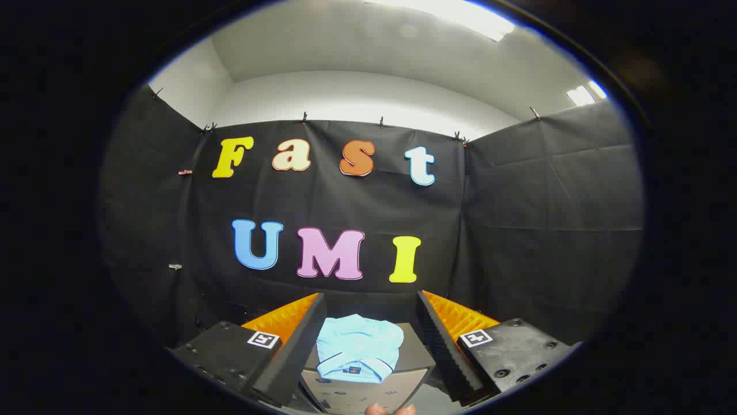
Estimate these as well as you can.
The distance from the surface at (483,119) to the shirt at (358,348) is 99.5 inches.
The depth gap between the shirt at (358,348) and the farther surface at (468,169) is 27.2 inches.
The camera depth at the surface at (483,119) is 65.7 inches.
The surface at (492,232) and the surface at (386,356) are 31.6 inches apart.
Seen from the camera, the surface at (471,193) lies at a depth of 39.8 inches.
The distance from the surface at (468,169) to the surface at (510,306) is 37.0 inches.
The surface at (471,193) and the surface at (349,179) sit about 28.4 inches from each other.
The range from the camera to the surface at (386,356) is 13.9 inches.
